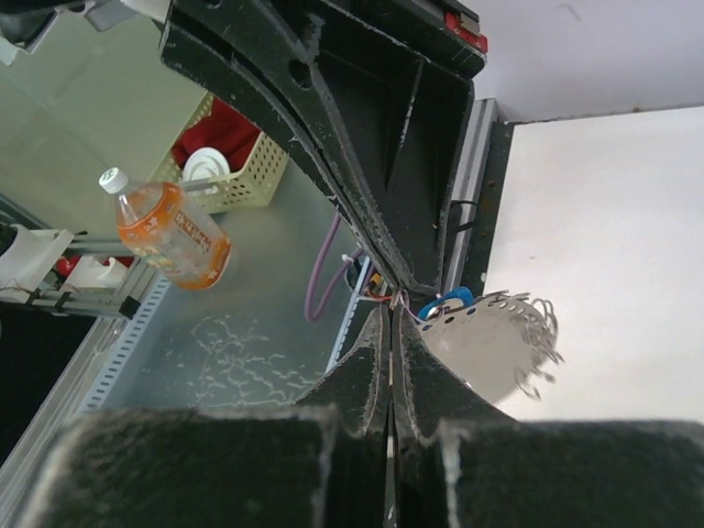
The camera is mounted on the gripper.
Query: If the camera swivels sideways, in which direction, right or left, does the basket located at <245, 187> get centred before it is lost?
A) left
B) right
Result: A
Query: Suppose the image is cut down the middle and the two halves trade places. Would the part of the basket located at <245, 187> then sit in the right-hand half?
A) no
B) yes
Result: B
